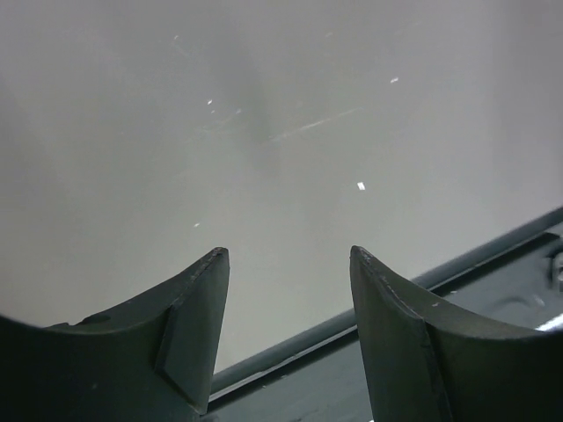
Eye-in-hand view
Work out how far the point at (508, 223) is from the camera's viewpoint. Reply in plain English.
Relative to the camera, the point at (508, 223) sits at a depth of 0.365m.
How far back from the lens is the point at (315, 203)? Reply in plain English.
The point at (315, 203) has a depth from the camera of 0.292m.
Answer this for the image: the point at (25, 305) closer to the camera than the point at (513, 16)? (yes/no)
yes
